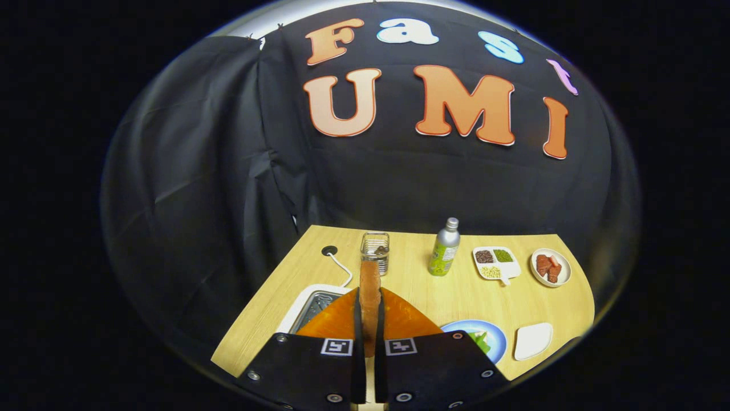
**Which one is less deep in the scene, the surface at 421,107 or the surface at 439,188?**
The surface at 421,107

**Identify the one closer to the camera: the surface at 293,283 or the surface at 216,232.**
The surface at 293,283

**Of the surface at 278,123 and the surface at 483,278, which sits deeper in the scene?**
The surface at 278,123

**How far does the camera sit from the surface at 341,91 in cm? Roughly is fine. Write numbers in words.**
Fifty-five centimetres

